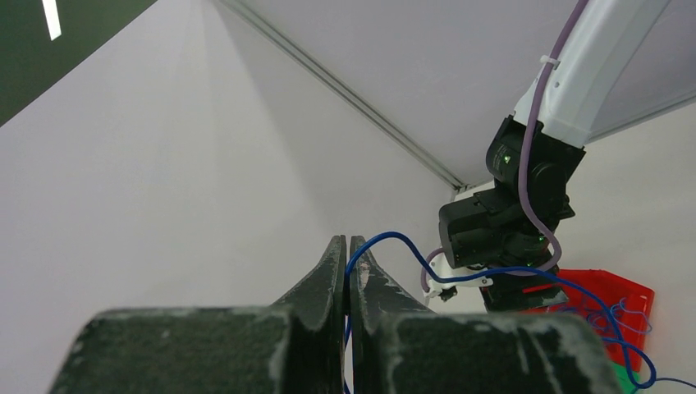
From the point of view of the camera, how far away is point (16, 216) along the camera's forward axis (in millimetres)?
565

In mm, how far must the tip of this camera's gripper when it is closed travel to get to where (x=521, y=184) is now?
242

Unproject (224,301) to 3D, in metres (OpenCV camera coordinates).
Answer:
(-0.252, 0.202, 0.688)

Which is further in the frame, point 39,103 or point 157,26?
point 157,26

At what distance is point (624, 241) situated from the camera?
601 mm

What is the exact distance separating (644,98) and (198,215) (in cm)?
96.3

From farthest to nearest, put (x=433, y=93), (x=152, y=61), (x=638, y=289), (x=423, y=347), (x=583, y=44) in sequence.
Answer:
(x=433, y=93), (x=152, y=61), (x=638, y=289), (x=583, y=44), (x=423, y=347)

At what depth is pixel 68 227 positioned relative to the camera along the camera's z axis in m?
0.594

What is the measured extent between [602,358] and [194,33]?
38.41 inches

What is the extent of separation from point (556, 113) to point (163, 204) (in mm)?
664

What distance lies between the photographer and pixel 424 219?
1.046 meters

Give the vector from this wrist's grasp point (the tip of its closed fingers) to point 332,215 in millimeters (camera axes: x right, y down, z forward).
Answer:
(-50, 25, 730)

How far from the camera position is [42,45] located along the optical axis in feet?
7.499

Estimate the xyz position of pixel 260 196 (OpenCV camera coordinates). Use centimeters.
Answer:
(-20.8, -0.3, 79.1)

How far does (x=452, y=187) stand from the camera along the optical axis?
1156 mm

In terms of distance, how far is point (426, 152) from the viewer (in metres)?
1.102

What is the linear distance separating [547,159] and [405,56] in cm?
62.5

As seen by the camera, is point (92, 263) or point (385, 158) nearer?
point (92, 263)

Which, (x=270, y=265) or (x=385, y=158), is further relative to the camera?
(x=385, y=158)

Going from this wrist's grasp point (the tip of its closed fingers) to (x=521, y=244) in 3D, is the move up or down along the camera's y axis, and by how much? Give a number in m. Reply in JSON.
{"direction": "down", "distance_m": 0.030}

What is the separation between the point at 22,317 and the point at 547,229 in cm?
73.7

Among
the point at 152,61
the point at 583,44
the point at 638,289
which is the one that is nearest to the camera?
the point at 583,44

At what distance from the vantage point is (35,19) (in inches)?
90.81

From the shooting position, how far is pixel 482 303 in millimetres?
768

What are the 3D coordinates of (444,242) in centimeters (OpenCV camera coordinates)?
(9.9, 4.9, 38.6)

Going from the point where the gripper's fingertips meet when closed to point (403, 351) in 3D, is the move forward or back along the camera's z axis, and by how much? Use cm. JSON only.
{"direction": "back", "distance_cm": 11.8}

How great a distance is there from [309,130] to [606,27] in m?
0.702
